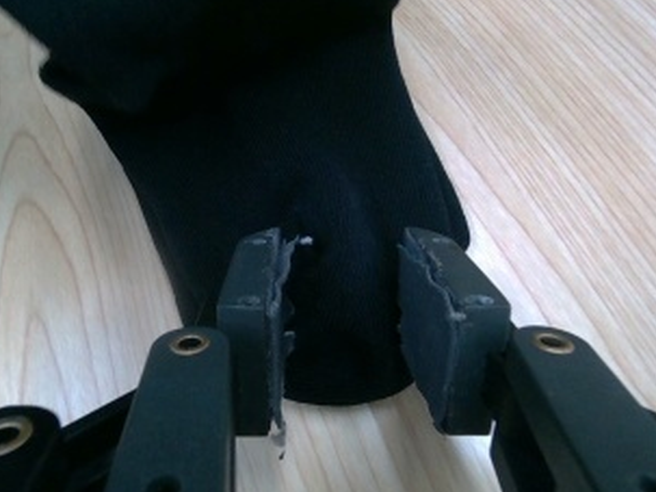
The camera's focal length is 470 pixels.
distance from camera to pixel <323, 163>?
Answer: 11.0 cm
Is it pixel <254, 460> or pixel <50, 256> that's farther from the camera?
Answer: Pixel <50, 256>
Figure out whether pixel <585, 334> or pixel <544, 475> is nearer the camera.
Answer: Pixel <544, 475>
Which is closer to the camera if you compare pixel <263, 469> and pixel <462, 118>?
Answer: Pixel <263, 469>
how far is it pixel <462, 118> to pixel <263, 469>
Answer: 10.8 cm
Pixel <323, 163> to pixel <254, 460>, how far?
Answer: 6.8 cm
